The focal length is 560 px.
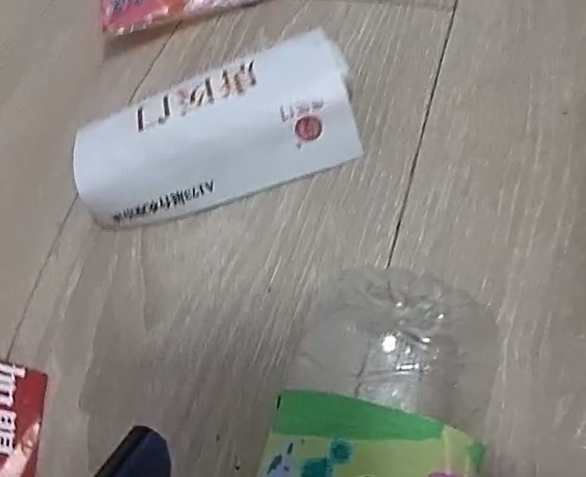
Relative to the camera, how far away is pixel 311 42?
0.789 feet

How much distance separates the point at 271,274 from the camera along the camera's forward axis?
234mm

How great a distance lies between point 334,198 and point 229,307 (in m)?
0.065

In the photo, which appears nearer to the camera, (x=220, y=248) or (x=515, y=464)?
(x=515, y=464)

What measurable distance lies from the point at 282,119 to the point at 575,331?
14.8 centimetres

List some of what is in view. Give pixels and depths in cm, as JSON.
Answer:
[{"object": "rolled white paper", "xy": [215, 130], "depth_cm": 23.8}]

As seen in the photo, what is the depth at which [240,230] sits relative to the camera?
0.811 ft

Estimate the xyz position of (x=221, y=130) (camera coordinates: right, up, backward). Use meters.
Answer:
(-0.031, 0.046, -0.238)

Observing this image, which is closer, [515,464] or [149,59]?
[515,464]

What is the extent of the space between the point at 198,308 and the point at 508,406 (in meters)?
0.130

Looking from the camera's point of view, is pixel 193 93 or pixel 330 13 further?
pixel 330 13

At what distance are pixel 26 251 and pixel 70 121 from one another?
84mm

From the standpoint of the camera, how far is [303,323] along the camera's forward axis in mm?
221

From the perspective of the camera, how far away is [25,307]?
25.5 centimetres

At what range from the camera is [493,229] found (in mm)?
223

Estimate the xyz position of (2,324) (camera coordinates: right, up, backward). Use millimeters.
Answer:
(-147, -39, -254)

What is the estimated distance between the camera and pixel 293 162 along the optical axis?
0.818ft

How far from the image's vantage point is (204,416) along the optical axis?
210 millimetres
